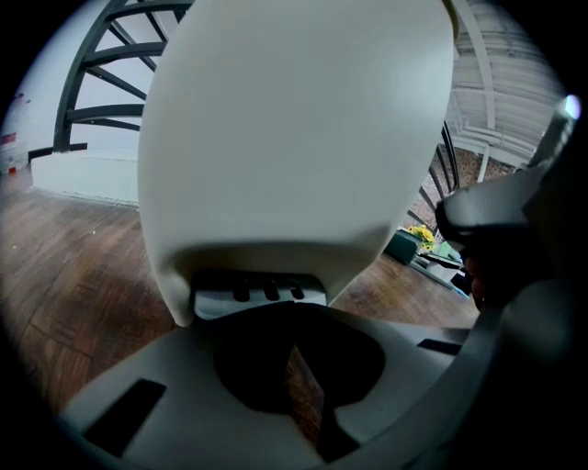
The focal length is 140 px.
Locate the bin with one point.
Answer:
(295, 137)

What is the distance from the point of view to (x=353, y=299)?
9.47 inches

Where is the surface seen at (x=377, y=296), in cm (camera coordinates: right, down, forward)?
(18.3, 14.1, 26.8)

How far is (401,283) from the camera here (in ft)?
1.194

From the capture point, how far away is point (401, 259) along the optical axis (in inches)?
21.32

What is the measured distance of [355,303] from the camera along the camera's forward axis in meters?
0.233

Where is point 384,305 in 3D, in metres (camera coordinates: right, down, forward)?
(0.192, 0.154, 0.249)

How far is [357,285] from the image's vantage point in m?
0.289

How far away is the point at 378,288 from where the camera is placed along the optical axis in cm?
29.8

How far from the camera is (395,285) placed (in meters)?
0.336

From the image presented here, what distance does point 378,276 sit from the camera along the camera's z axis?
1.162ft
